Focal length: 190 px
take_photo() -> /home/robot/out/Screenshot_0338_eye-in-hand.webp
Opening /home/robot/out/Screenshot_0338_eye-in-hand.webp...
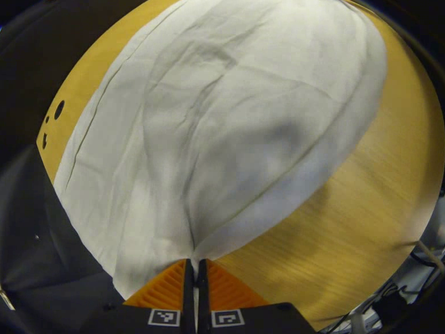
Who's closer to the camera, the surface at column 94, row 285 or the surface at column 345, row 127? surface at column 345, row 127
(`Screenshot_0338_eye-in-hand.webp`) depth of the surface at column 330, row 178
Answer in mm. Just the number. 125
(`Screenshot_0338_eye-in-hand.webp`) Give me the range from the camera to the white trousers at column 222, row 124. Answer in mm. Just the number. 148
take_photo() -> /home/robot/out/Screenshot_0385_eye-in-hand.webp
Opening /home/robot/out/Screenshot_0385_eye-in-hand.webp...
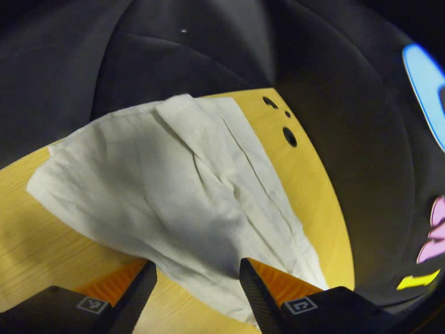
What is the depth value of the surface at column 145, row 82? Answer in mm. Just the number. 382
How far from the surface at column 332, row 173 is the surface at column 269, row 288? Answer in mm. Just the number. 519
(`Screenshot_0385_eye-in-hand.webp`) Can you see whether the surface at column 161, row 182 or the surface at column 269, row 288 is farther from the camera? surface at column 161, row 182
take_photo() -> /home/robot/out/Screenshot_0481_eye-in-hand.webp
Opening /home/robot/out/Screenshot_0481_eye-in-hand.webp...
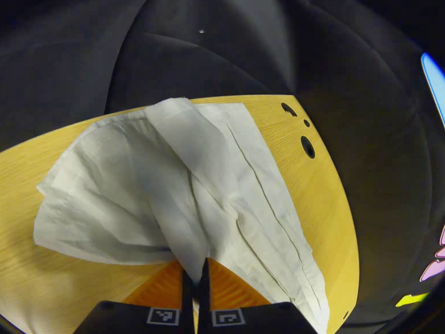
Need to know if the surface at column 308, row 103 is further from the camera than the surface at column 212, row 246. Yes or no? yes
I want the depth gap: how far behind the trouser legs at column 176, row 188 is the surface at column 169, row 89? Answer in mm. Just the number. 249
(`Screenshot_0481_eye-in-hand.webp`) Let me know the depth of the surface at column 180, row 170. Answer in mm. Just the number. 159
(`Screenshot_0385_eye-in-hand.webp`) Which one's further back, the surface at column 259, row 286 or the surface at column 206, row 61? surface at column 206, row 61
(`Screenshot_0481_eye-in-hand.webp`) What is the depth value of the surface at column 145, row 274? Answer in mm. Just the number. 107
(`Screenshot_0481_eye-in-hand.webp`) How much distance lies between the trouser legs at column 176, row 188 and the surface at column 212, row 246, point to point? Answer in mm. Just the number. 67
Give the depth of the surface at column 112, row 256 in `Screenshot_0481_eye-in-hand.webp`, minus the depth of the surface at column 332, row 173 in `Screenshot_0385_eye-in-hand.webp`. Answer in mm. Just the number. -398
